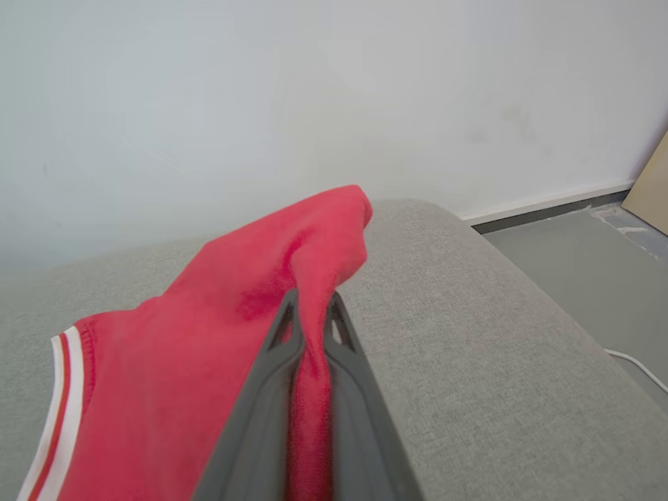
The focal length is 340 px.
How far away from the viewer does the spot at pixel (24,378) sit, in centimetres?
About 22.9 centimetres.

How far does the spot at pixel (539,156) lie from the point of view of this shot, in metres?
About 0.739 metres.

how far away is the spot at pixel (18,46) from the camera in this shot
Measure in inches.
About 13.5 inches.

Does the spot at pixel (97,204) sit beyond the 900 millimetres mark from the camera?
Nope.

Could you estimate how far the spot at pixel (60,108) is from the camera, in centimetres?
About 39.8 centimetres.

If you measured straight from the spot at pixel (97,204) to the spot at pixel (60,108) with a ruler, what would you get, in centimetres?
About 14.5 centimetres.

